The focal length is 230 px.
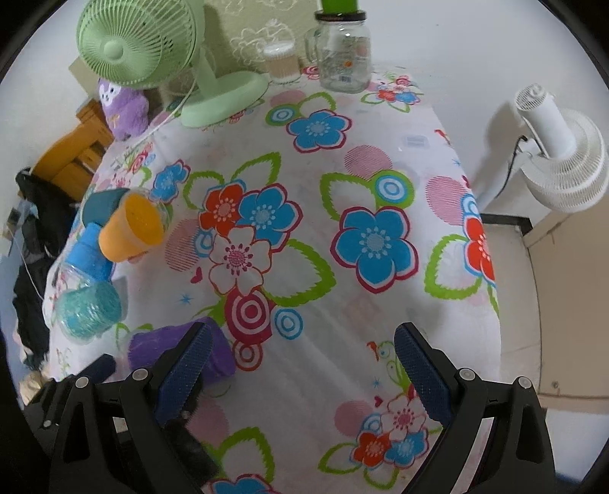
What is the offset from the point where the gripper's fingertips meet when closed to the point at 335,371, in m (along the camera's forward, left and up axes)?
(0.044, -0.025, -0.054)

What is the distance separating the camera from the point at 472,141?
0.477 meters

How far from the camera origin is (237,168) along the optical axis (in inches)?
10.51

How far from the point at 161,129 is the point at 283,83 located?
0.257 meters

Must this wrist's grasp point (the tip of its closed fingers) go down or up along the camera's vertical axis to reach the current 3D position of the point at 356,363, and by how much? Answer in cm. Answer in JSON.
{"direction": "down", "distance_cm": 4.7}

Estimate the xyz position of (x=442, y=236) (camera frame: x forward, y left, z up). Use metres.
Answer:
(0.197, -0.135, 0.022)

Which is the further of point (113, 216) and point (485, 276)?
point (113, 216)

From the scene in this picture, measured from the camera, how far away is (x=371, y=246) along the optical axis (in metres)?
0.205

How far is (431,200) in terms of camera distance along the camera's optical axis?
21.2 centimetres

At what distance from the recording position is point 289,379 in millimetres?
177

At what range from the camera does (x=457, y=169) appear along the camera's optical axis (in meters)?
0.221

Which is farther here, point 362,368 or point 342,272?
point 342,272

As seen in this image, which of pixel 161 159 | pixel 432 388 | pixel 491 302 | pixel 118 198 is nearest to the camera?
pixel 432 388

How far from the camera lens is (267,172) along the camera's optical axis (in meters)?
0.255

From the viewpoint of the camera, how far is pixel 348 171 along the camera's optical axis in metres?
0.237

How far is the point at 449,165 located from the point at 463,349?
205 millimetres

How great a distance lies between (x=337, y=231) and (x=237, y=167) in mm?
153

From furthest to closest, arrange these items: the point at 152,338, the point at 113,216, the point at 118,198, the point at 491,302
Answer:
the point at 118,198, the point at 113,216, the point at 491,302, the point at 152,338

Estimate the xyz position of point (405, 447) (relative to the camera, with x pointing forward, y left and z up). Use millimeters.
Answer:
(137, -88, -161)

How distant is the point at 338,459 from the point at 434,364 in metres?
0.149

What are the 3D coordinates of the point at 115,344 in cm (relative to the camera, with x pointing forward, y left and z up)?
(21.2, 23.9, -10.8)

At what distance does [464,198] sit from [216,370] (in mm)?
292

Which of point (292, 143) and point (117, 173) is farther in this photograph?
point (117, 173)

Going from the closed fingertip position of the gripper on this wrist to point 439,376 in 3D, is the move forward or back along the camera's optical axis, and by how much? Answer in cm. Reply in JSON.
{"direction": "back", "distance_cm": 6.1}

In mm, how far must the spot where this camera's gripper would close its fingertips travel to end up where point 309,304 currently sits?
68

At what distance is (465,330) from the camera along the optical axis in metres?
0.164

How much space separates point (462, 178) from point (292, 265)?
22.2 cm
